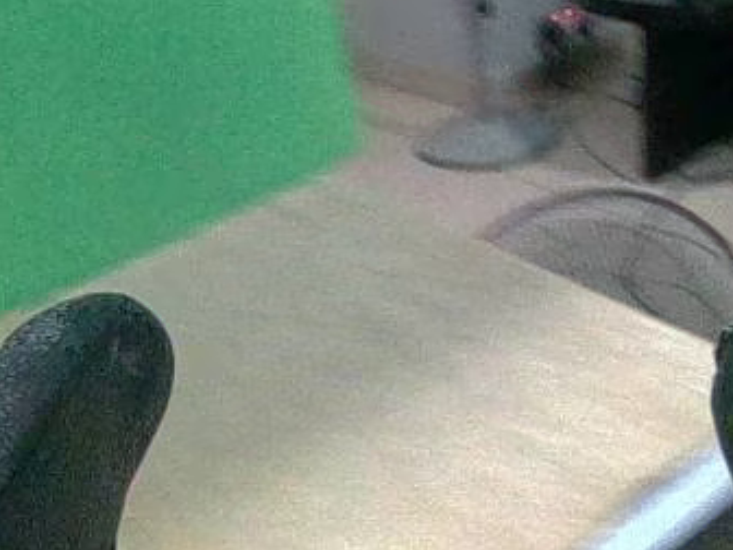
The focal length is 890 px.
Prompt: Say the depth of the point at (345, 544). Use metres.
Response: 0.306 metres

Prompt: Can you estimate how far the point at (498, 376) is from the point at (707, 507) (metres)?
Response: 0.103 metres

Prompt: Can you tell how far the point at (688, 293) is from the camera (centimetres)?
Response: 93.7 centimetres

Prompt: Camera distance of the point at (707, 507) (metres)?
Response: 0.292 metres

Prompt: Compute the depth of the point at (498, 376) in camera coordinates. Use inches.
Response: 14.5 inches

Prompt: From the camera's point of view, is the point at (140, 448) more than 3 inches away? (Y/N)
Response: Y

